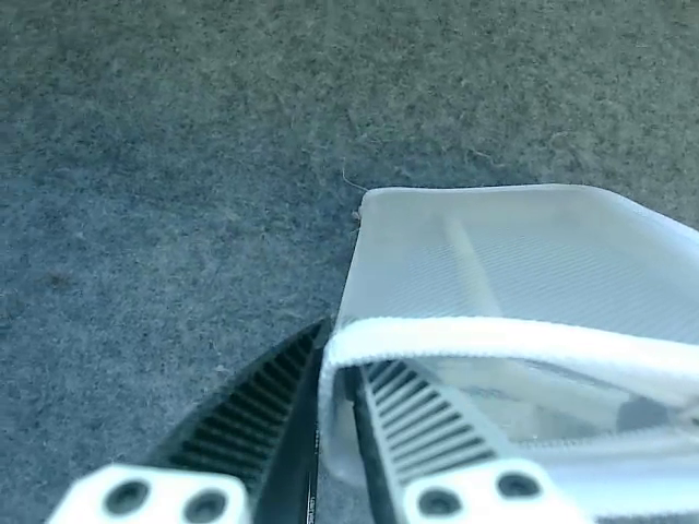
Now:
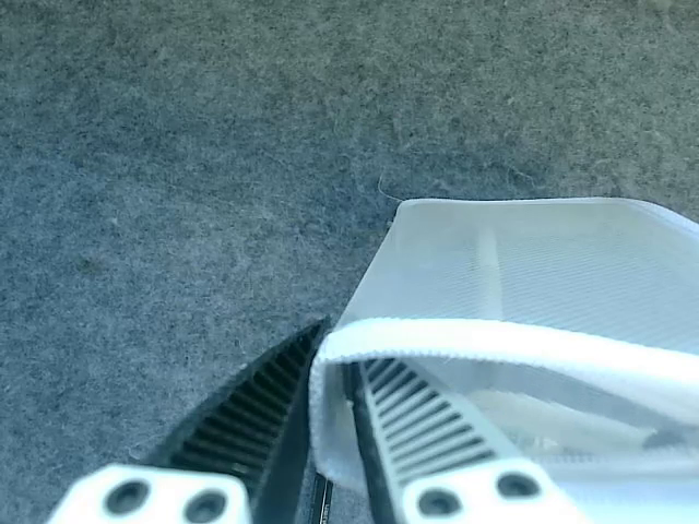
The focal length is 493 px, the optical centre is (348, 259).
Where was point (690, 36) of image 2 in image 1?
[636, 4]
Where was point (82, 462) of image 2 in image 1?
[66, 477]
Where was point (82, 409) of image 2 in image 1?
[62, 425]
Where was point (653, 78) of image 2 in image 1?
[603, 48]
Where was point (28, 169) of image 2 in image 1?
out of view
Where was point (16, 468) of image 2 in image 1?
[2, 489]
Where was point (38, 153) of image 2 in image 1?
out of view
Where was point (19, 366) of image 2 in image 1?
out of view
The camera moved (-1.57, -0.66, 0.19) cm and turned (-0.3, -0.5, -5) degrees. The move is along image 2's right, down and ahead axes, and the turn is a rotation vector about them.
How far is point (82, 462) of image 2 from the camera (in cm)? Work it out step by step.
In image 1: (66, 477)
Lens distortion: small
With the camera's turn undone = (66, 477) rotated by (0.3, 0.5, 5) degrees = (55, 448)
Shift in x = 55 - 82 = -27 px
Pixels from centre = 55 - 348 = -293 px
Depth = (focal length · move right - pixels from centre · move ahead) / shift = (493 · (-1.57) - (-293) · 0.19) / (-27) = (-774.01 - (-55.67)) / (-27) = -718.34 / (-27) = 26.6 cm
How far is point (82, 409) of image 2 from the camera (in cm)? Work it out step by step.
In image 1: (62, 425)
Lens distortion: small
With the camera's turn undone = (62, 425) rotated by (0.3, 0.5, 5) degrees = (55, 396)
Shift in x = 55 - 82 = -27 px
Pixels from centre = 55 - 348 = -293 px
Depth = (focal length · move right - pixels from centre · move ahead) / shift = (493 · (-1.57) - (-293) · 0.19) / (-27) = (-774.01 - (-55.67)) / (-27) = -718.34 / (-27) = 26.6 cm
